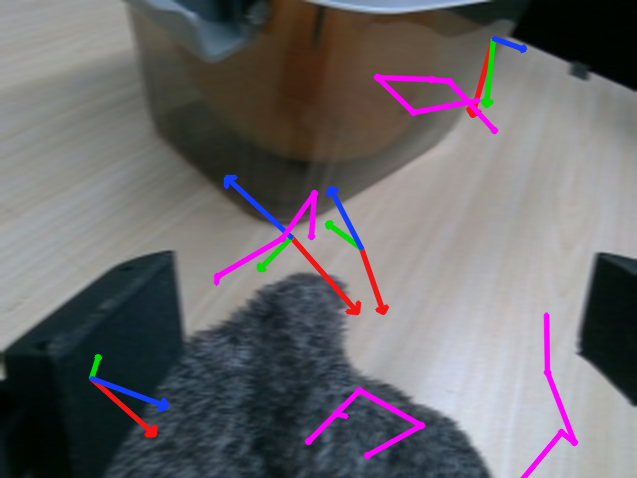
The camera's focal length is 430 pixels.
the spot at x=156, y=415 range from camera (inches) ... 5.3
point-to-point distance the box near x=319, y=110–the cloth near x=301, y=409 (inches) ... 4.5
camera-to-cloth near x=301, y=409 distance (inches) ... 4.9
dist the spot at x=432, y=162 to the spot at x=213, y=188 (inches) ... 6.0
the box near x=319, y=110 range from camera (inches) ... 7.0
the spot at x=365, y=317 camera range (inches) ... 8.0
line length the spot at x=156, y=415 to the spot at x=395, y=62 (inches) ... 6.5
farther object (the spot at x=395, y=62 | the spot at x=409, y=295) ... spot at x=409, y=295
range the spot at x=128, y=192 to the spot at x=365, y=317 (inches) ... 5.4
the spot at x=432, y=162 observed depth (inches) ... 11.8
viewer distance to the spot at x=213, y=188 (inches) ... 9.5
